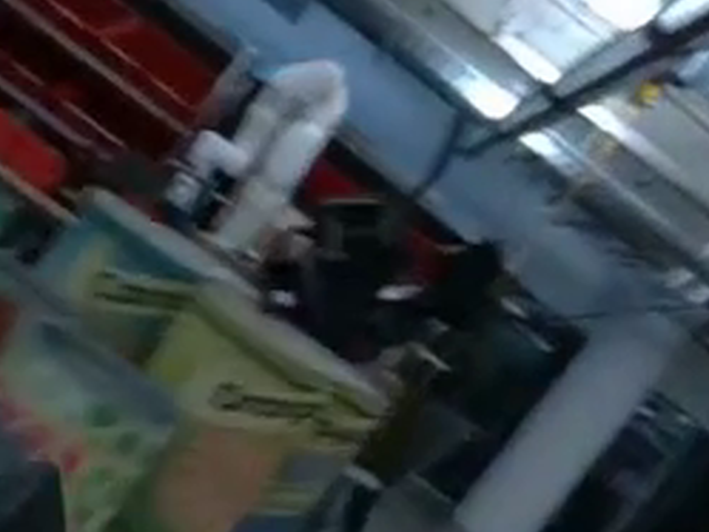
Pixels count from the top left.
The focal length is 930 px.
Tell me which of the spot at pixel (143, 1) and the spot at pixel (294, 254) is more distant from the lens. The spot at pixel (143, 1)
Which lies at the greater depth: the spot at pixel (457, 24) or the spot at pixel (266, 283)? The spot at pixel (457, 24)
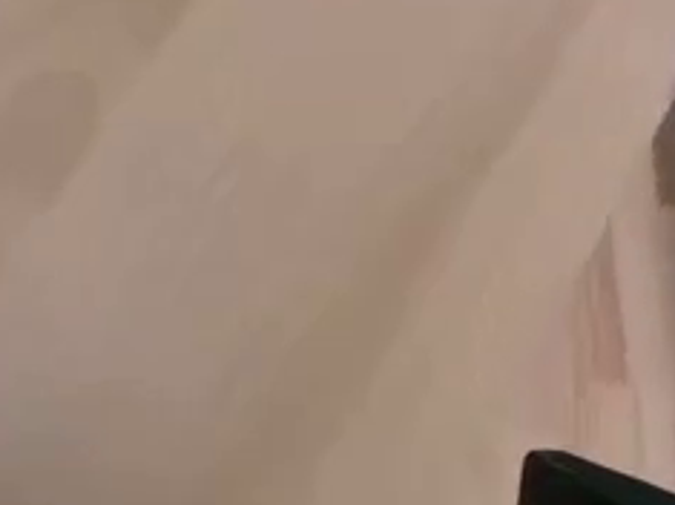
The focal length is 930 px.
Tell me which of the spot at pixel (392, 345) and the spot at pixel (596, 96) is more distant from the lens. The spot at pixel (596, 96)
Which lies at the greater depth: the spot at pixel (340, 162) or the spot at pixel (650, 503)? The spot at pixel (340, 162)
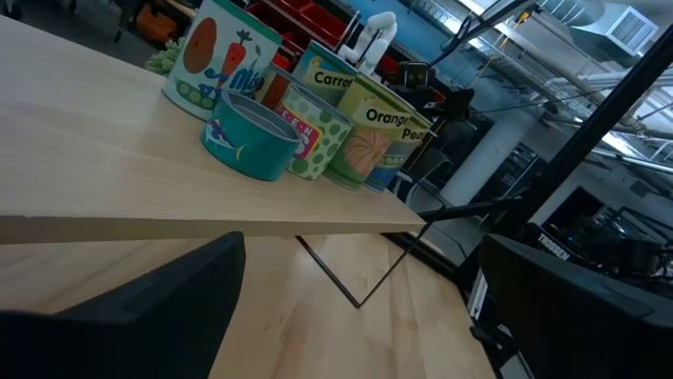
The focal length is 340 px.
Tell me which of the spot at pixel (277, 79) and the spot at pixel (190, 292) is more distant from the lens. The spot at pixel (277, 79)
Which lies at the greater depth: the spot at pixel (598, 55) or the spot at pixel (404, 326)? The spot at pixel (598, 55)
